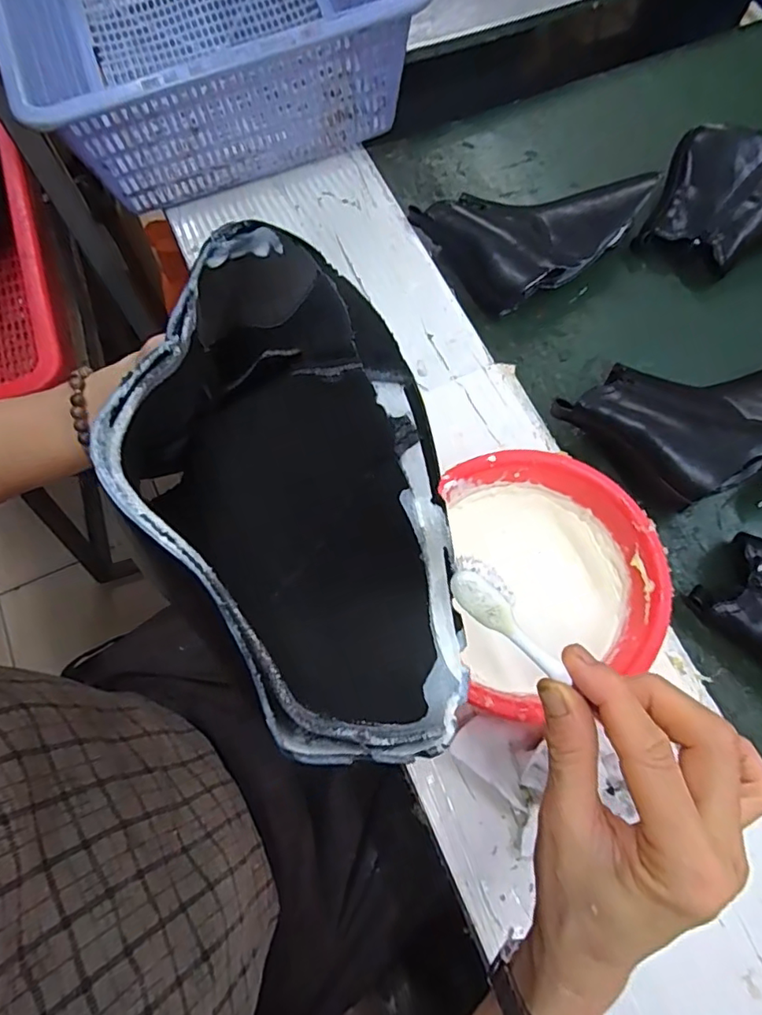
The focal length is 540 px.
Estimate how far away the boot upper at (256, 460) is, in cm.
20.6
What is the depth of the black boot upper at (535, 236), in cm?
59.4
